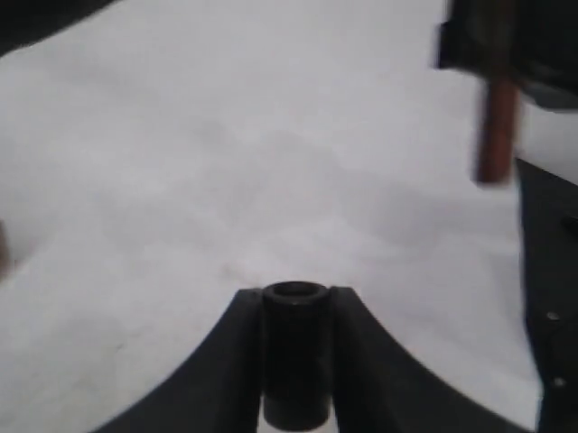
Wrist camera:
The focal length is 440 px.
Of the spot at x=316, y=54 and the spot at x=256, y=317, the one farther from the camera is the spot at x=316, y=54.
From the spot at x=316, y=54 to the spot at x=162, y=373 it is four hundred fifty-one millimetres.
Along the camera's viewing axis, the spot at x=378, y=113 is six hundred twenty-five millimetres out.
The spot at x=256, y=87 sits five hundred eighty-seven millimetres from the camera.
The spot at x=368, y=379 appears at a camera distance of seventy-five millimetres.
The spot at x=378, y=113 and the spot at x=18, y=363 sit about five hundred three millimetres from each other.
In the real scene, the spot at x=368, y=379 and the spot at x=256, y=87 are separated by five hundred forty-four millimetres, point to point.
